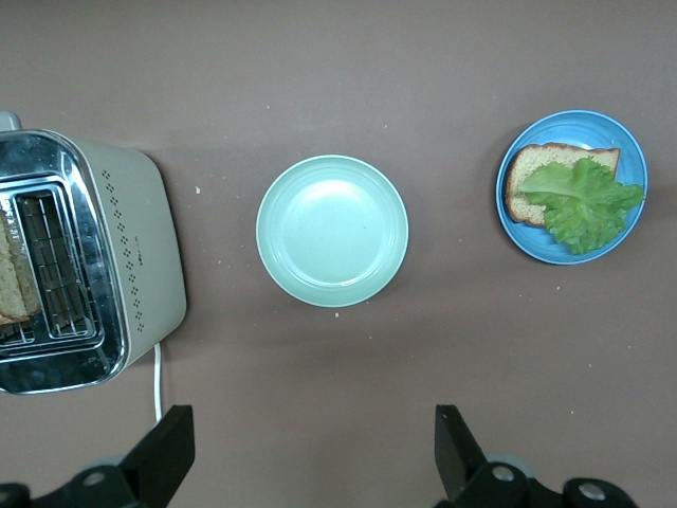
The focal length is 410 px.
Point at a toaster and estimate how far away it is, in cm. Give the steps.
Position in the image: (139, 265)
Edge pixels: (93, 143), (93, 385)
Apparent size = 385 - 143 = 242 px
Real size ≈ 23.9 cm
Distance from the camera = focal length · real size / apparent size = 410 · 23.9 / 242 = 40.5 cm
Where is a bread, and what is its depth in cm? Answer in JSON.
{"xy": [517, 173], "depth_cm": 52.6}
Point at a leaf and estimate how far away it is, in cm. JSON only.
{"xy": [584, 196], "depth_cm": 51.0}
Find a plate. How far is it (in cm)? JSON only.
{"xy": [551, 240], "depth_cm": 55.1}
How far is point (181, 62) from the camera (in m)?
0.524
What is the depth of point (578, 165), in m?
0.516
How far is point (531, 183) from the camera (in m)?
0.520
